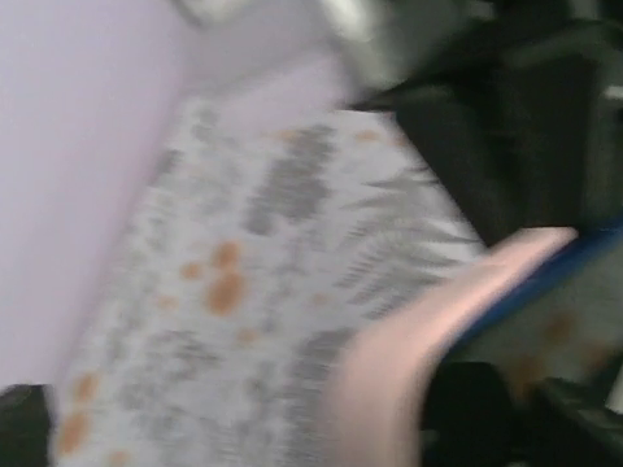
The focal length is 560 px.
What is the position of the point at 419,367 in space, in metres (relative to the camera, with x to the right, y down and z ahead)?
(0.015, 0.019, 0.082)

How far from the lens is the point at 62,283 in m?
0.531

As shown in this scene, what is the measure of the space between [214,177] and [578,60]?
0.491 metres

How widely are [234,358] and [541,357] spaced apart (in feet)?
1.172

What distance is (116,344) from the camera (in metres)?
0.514

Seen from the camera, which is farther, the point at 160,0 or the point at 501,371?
the point at 160,0

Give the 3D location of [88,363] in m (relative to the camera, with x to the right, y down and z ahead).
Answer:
(-0.209, 0.122, 0.517)

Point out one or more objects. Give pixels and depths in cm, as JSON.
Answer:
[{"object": "pink case", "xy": [384, 395], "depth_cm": 8.0}]

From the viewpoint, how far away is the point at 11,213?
487 millimetres

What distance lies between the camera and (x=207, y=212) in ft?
1.826

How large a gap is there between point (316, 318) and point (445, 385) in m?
0.342

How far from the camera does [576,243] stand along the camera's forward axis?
13.0cm

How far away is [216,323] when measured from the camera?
1.537ft

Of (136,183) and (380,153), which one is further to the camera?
(136,183)

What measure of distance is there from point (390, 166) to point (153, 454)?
11.59 inches

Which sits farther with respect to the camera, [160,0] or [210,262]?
[160,0]

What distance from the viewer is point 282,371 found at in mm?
412

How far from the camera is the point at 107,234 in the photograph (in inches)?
23.01
